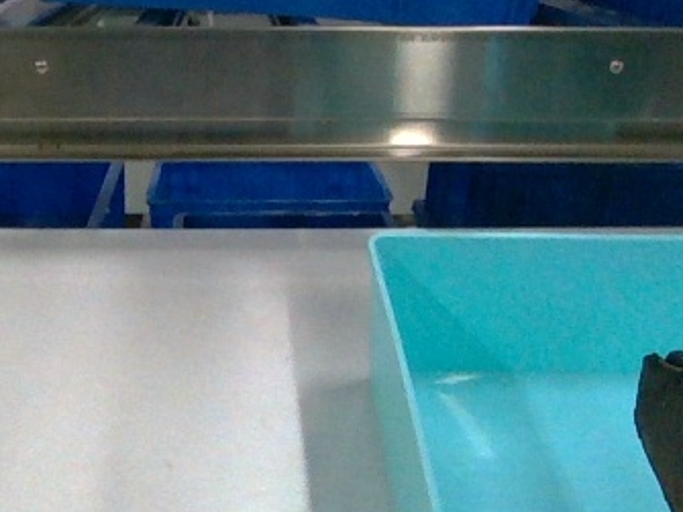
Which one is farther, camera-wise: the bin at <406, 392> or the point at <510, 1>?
It's the point at <510, 1>.
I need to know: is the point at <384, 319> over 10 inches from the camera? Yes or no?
Yes.
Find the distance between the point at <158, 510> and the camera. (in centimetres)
Maybe 41.0 centimetres.
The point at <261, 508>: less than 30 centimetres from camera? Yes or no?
No.
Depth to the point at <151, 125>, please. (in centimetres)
56.9 centimetres, roughly.
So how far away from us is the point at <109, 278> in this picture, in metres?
Depth: 0.584 metres.
